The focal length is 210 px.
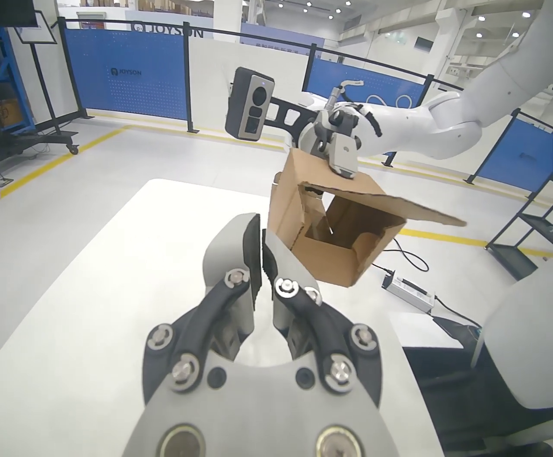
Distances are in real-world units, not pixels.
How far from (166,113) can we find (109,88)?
2.541 feet

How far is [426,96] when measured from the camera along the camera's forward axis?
7.987 ft

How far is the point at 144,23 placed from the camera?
6.976 feet

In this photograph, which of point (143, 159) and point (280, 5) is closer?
point (143, 159)

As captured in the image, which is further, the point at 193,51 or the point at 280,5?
the point at 280,5

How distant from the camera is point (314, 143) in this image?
21.5 centimetres

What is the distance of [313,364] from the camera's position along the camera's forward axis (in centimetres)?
6.1

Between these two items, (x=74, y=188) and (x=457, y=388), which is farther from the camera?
(x=74, y=188)

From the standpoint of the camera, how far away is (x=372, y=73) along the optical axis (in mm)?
2322

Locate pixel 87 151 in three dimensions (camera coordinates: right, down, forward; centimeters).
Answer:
(-179.1, -82.1, 199.5)

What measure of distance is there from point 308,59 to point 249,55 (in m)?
0.676

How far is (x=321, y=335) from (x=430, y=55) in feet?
17.300

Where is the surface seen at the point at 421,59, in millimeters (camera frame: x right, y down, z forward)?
(2928, -3211, 3520)

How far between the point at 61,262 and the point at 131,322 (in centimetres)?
110.6

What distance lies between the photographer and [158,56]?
2295 millimetres

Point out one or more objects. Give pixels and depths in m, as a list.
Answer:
- blue fence panel (130, 73): 2.409 m

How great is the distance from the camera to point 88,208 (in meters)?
1.352

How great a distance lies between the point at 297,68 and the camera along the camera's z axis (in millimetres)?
2345
